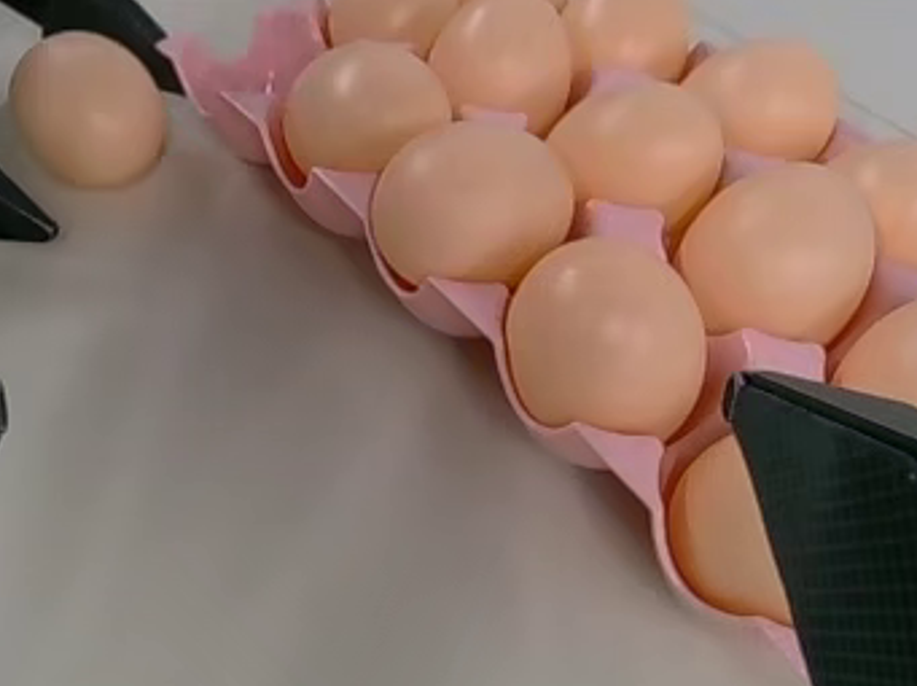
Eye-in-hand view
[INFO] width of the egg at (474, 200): 0.048 m
